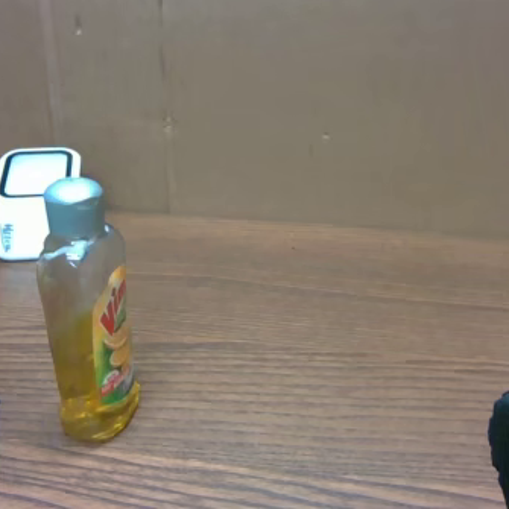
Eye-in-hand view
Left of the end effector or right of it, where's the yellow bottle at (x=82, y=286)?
left
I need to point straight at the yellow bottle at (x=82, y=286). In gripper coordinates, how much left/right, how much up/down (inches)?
left: 3.8 inches; down: 2.8 inches
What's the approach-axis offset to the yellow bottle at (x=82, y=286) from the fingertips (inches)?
around 6.5 inches
